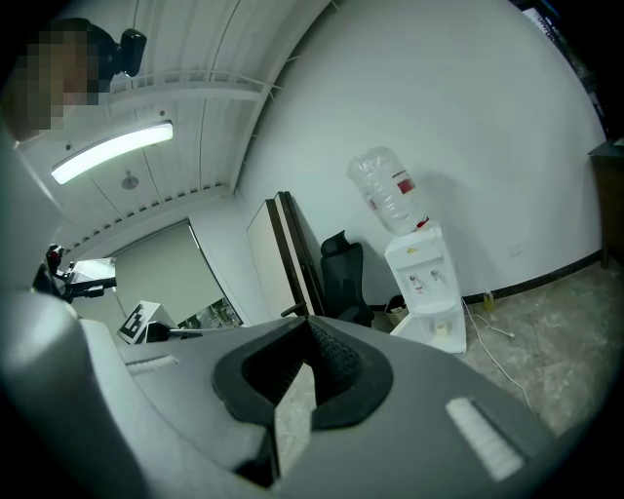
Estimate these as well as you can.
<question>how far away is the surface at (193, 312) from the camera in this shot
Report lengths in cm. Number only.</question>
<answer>181.1</answer>
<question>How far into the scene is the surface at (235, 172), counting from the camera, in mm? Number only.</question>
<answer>2131</answer>
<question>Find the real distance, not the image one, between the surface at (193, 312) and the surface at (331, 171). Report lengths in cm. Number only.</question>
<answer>266.7</answer>
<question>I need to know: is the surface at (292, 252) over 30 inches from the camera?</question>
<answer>yes</answer>
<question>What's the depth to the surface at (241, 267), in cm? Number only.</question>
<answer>228.0</answer>
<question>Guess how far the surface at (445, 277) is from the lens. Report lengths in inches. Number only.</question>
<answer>21.3</answer>
